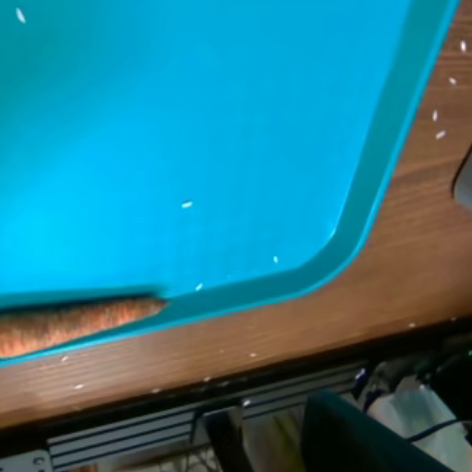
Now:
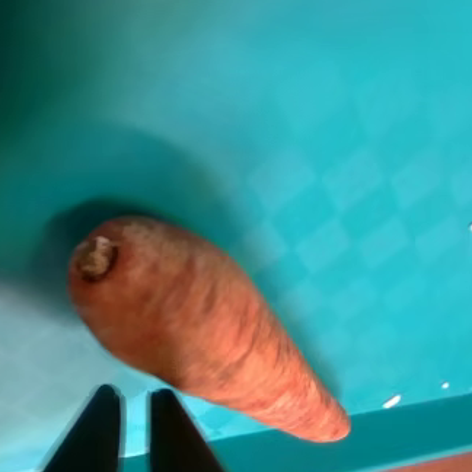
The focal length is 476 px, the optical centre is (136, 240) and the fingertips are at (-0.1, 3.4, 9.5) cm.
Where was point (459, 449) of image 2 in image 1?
[247, 305]
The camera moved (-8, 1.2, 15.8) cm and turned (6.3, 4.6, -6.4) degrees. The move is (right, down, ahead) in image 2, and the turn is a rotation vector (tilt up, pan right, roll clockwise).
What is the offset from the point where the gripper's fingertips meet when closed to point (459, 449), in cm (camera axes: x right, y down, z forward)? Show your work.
Match in image 1: (247, 305)
Lens distortion: small
Corrected for the turn = (247, 305) rotated by (-6.3, -4.6, 6.4) degrees = (199, 368)
Disparity in x = 199 − 459 = -260 px
Pixels from centre = 199 − 136 = 63 px
Depth = (focal length × move right − pixels from centre × move ahead) ÷ disparity = (476 × (-8) − 63 × 15.8) ÷ (-260) = (-3808 − 995.4) ÷ (-260) = -4803.4 ÷ (-260) = 18.5 cm
Right of the camera ≈ 12.8 cm
Down from the camera ≈ 8.3 cm
From the fingertips = (right, down, depth) − fingertips = (12.8, 8.3, 18.5) − (-0.1, 3.4, 9.5) = (12.9, 4.9, 9.0) cm
Between the fingers? no
